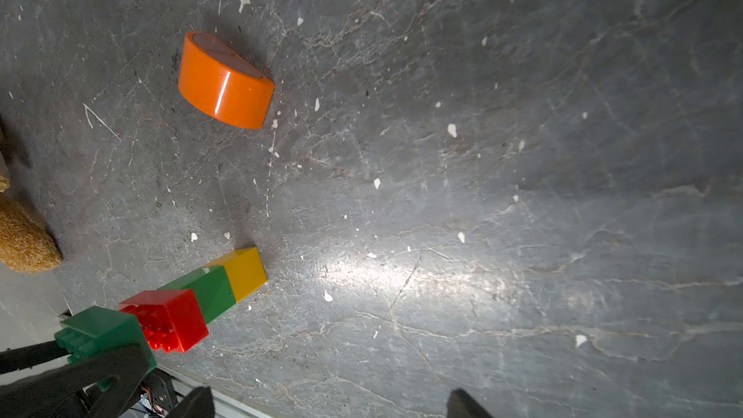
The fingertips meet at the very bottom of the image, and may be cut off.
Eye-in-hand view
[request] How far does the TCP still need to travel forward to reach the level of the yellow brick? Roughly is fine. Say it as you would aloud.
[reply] fourteen centimetres
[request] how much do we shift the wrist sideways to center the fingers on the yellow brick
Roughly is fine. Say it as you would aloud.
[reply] eight centimetres left
